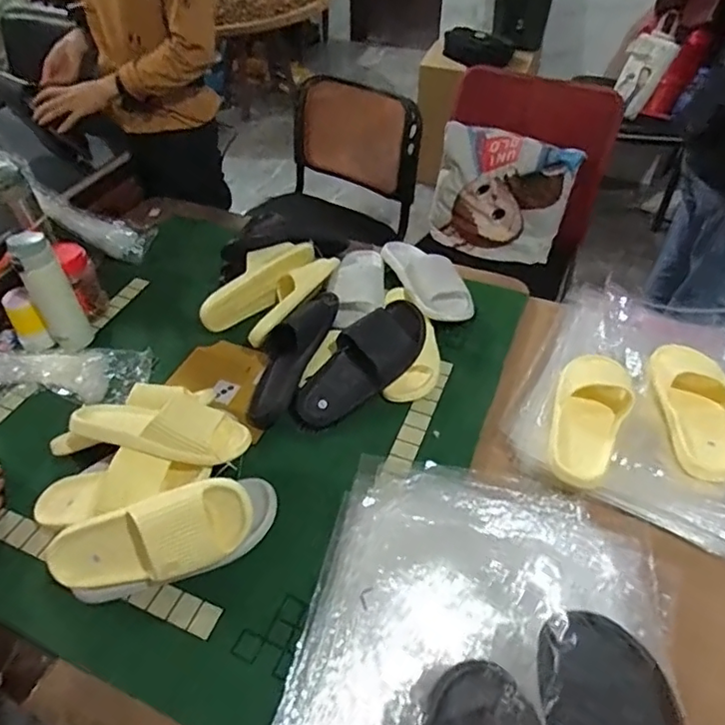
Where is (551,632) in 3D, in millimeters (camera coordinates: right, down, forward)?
(178, 254, 527)

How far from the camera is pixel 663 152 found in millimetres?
2187

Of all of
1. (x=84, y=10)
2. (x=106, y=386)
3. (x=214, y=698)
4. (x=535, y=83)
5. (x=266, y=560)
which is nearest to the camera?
(x=214, y=698)

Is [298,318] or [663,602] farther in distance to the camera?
[298,318]

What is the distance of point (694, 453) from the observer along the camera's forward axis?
78.4cm

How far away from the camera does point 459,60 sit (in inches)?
83.92

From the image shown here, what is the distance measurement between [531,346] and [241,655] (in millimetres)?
652

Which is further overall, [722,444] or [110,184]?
[110,184]

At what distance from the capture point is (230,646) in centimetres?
66.9

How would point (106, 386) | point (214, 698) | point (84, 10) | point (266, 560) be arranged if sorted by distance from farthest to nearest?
point (84, 10) > point (106, 386) > point (266, 560) > point (214, 698)

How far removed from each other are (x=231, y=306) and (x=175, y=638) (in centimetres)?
54.1

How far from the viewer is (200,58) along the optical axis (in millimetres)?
1144

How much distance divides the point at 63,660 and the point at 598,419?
29.70 inches

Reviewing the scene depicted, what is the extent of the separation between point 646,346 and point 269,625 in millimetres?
728

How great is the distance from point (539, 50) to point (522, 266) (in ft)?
3.566

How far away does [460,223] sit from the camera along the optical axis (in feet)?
4.954

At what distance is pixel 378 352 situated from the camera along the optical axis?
2.919 ft

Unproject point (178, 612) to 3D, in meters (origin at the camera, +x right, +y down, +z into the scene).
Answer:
(-0.228, 0.310, 0.693)

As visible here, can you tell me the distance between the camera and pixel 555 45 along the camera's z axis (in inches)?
81.67

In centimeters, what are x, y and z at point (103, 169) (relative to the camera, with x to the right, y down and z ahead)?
(-57.2, -42.6, 123.6)

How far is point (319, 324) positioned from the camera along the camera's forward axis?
0.922m

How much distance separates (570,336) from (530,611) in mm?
509

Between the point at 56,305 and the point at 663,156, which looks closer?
the point at 56,305
